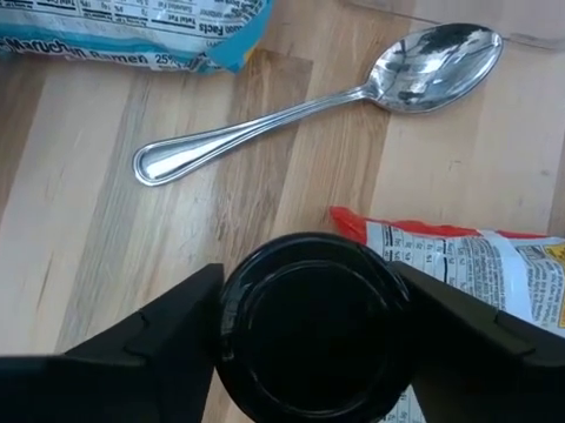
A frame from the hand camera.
If I'm looking through this camera, how far away is the spot at (453, 220)?
A) 19.2 cm
B) 86.6 cm
C) 40.8 cm
D) 183.8 cm
-> A
If I'm looking through this camera, how far away is the spot at (527, 240)?
A) 31.5 cm
B) 16.8 cm
-> B
If I'm looking through this camera, how far away is the spot at (326, 342)?
A) 0.8 cm
B) 8.4 cm
C) 3.9 cm
D) 1.8 cm
-> B
If I'm looking through this camera, how far away is the spot at (206, 153)?
A) 19.2 cm
B) 40.4 cm
-> A
If I'm looking through this camera, how far away is the spot at (264, 361)?
A) 8.4 cm
B) 16.2 cm
-> A
